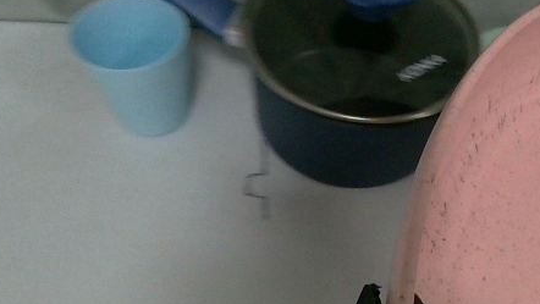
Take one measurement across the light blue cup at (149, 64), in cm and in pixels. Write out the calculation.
True size ~ 7.0 cm
Opposite edges: (89, 69), (190, 61)
Size in pixels = sqrt((190 - 89)**2 + (69 - 61)**2) = 101 px
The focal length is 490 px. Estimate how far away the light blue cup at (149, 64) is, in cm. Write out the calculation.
Depth = focal length * true size / size in pixels = 490 * 7.0 / 101 = 34.0 cm
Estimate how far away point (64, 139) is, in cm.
37.7
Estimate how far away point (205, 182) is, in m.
0.37
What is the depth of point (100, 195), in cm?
35.4
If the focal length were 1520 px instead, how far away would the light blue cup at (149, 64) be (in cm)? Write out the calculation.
Depth = focal length * true size / size in pixels = 1520 * 7.0 / 101 = 105.3 cm
